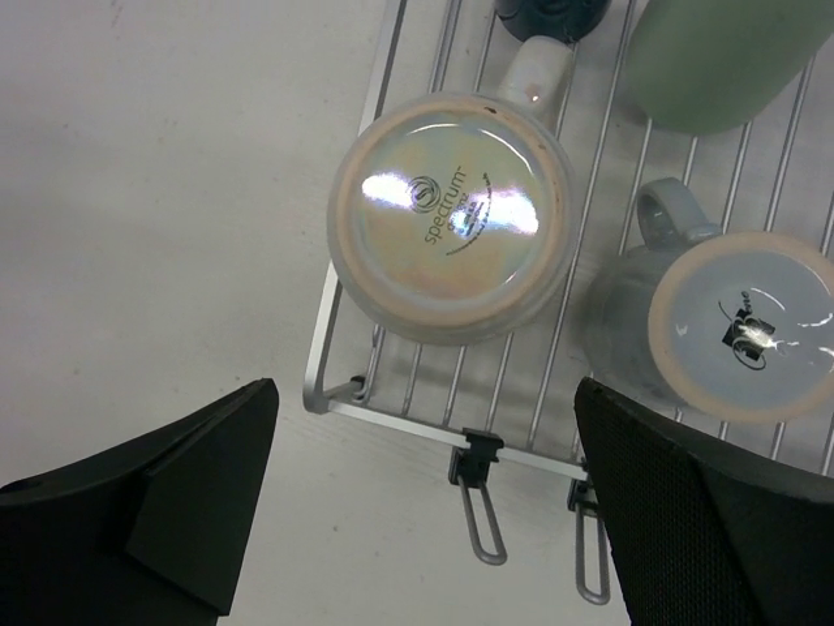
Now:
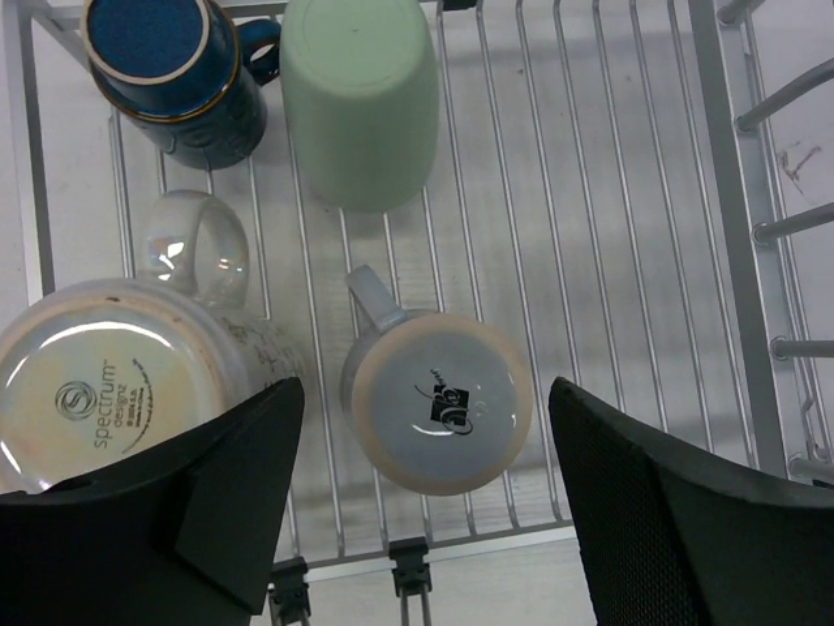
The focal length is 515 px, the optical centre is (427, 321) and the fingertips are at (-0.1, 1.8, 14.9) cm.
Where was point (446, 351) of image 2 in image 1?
[768, 275]
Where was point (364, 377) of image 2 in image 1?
[675, 274]
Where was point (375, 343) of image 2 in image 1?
[689, 250]
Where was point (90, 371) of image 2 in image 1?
[444, 171]
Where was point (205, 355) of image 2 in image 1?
[557, 188]
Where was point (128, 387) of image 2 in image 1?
[470, 198]
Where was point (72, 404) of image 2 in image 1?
[418, 197]
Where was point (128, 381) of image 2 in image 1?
[472, 192]
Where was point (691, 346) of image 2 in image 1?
out of view
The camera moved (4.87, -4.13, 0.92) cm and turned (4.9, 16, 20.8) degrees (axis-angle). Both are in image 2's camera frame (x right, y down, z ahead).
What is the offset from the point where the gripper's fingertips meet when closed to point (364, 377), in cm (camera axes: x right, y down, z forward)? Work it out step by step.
Same point in image 1: (675, 274)
Lens distortion: small
Corrected for the turn = (675, 274) rotated by (-4.9, -16, -20.8) degrees = (495, 267)
Parallax in x = 495 - 364 = 131 px
Pixels from centre = 495 - 427 = 68 px
Depth = (focal length · move right - pixels from centre · move ahead) / parallax = (515 · 4.87 - 68 · 0.92) / 131 = (2508.05 - 62.56) / 131 = 2445.49 / 131 = 18.7 cm
Right of the camera = (x - centre x) · depth / focal length = (364 - 427) · 18.7 / 515 = -2.3 cm
Down from the camera = (y - centre y) · depth / focal length = (377 - 321) · 18.7 / 515 = 2.0 cm
Offset = (right, down, depth) - fingertips = (-2.3, 2.0, 18.7) - (-0.1, 1.8, 14.9) = (-2.2, 0.2, 3.8) cm
Would the fingertips close on that exact spot? no
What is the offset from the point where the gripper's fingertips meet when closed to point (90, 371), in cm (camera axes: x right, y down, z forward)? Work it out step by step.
Same point in image 1: (444, 171)
Lens distortion: small
Corrected for the turn = (444, 171) rotated by (-4.9, -16, -20.8) degrees = (253, 242)
Parallax in x = 253 - 90 = 163 px
Pixels from centre = 253 - 427 = -174 px
Depth = (focal length · move right - pixels from centre · move ahead) / parallax = (515 · 4.87 - (-174) · 0.92) / 163 = (2508.05 - (-160.08)) / 163 = 2668.13 / 163 = 16.4 cm
Right of the camera ≈ -10.9 cm
Down from the camera ≈ 1.6 cm
Offset = (right, down, depth) - fingertips = (-10.9, 1.6, 16.4) - (-0.1, 1.8, 14.9) = (-10.8, -0.2, 1.5) cm
Would the fingertips close on that exact spot? no
